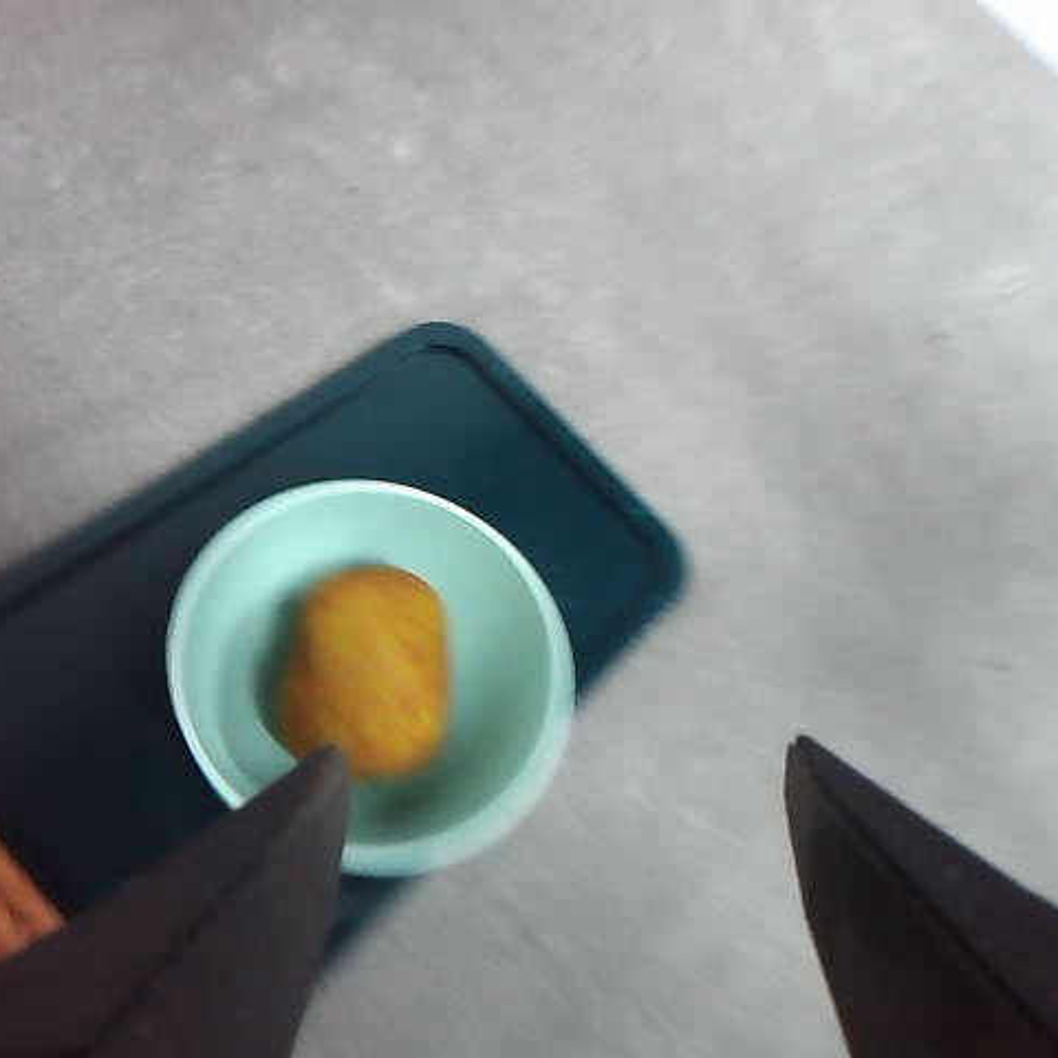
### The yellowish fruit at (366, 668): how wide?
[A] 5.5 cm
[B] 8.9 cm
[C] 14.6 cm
A

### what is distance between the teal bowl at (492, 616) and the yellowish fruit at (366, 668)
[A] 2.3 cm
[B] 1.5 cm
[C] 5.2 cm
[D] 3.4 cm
C

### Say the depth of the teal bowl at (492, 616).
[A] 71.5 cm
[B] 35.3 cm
B

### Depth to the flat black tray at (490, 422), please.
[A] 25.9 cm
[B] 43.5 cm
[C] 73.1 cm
B

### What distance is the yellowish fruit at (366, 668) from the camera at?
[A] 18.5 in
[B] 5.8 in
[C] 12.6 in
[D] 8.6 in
C

